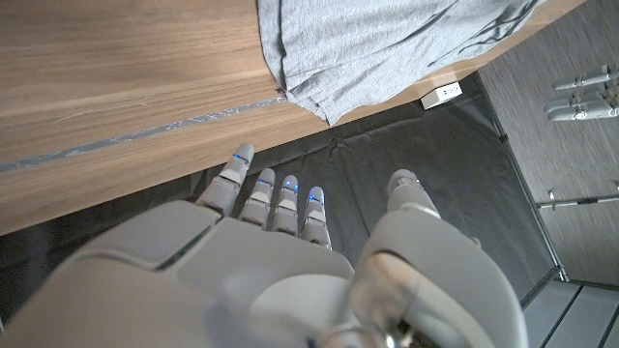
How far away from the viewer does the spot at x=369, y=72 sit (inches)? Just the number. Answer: 15.4
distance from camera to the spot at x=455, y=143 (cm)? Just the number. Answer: 88.0
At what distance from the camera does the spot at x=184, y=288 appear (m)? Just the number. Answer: 0.053
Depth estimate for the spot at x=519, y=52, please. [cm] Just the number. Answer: 135.8
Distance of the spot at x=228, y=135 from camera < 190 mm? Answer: no
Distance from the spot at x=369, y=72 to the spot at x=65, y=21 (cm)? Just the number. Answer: 38.2
